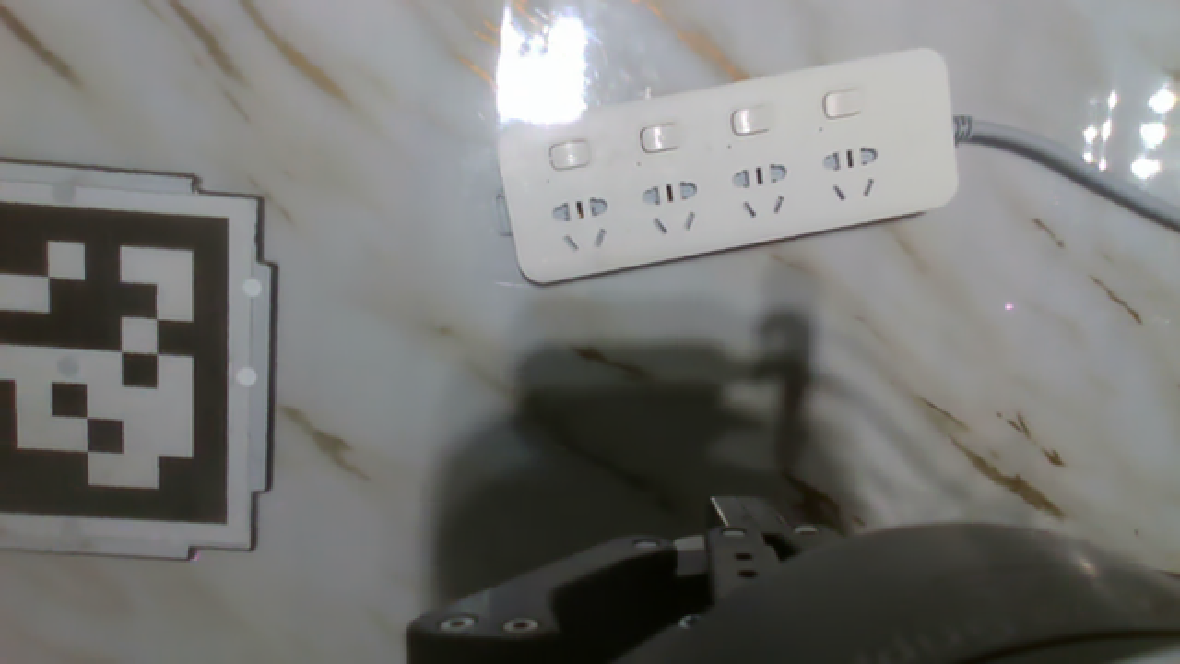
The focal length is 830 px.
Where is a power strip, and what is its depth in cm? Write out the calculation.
Pixel: (801, 154)
Edge pixels: (510, 207), (952, 124)
Apparent size = √((952 - 510)² + (207 - 124)²) = 450 px
Physical size ≈ 20.6 cm
Depth = focal length · physical size / apparent size = 830 · 20.6 / 450 = 38.0 cm
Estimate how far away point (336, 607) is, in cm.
43.3
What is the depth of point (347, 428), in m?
0.420
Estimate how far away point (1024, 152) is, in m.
0.414
